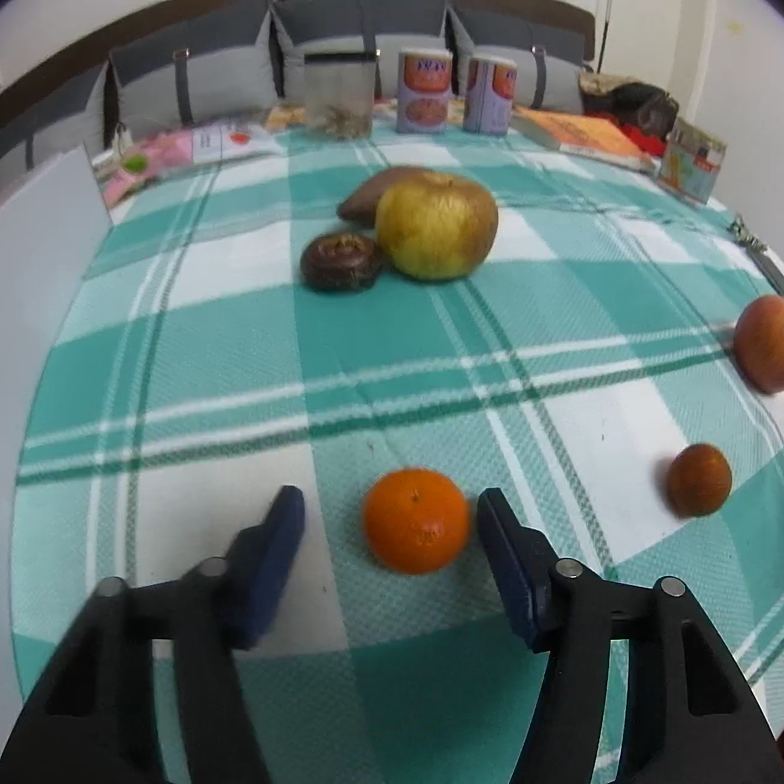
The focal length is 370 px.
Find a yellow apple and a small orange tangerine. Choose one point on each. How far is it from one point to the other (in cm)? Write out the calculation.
Yellow apple: pixel (435, 225), depth ≈ 16.2 cm
Small orange tangerine: pixel (416, 520), depth ≈ 9.9 cm
Gap in the image plane ≈ 11.6 cm
Depth gap = 16.2 - 9.9 = 6.3 cm
Total distance = √(gap in the image plane² + depth gap²) = √(11.6² + 6.3²) = 13.2 cm
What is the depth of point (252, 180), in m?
0.291
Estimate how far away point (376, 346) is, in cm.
16.7
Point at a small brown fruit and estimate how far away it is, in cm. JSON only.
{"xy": [699, 480], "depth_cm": 10.6}
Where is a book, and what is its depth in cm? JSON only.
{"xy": [582, 134], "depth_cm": 39.6}
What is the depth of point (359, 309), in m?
0.181
